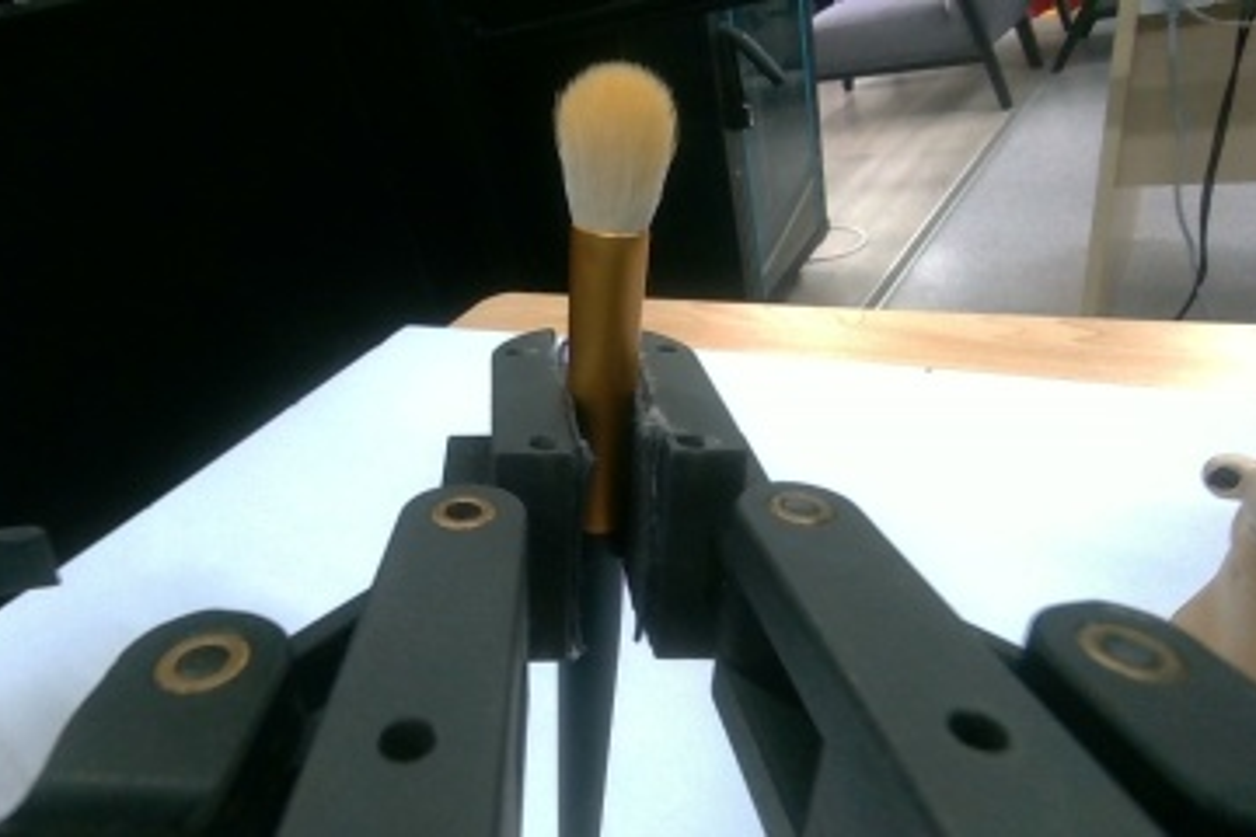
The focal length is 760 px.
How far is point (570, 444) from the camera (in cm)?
8.7
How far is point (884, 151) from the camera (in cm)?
269.9
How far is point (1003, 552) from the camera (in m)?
0.28
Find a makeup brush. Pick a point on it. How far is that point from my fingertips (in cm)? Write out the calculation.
Where the fingertips would meet: pixel (592, 476), depth: about 11.2 cm
Makeup brush: pixel (612, 109), depth: about 8.5 cm
Ahead = object depth - fingertip depth = 8.5 - 11.2 = -2.7 cm
Right of the fingertips: about 0.0 cm
Down from the fingertips: about -4.3 cm
Total distance = sqrt(ahead^2 + right^2 + down^2) = sqrt((-2.7)^2 + 0.0^2 + (-4.3)^2) = 5.1 cm
